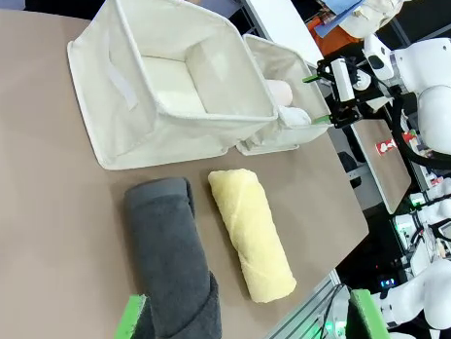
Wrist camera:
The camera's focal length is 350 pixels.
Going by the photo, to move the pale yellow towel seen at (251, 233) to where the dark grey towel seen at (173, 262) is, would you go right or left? Left.
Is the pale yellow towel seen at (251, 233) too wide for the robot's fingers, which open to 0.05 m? Yes.
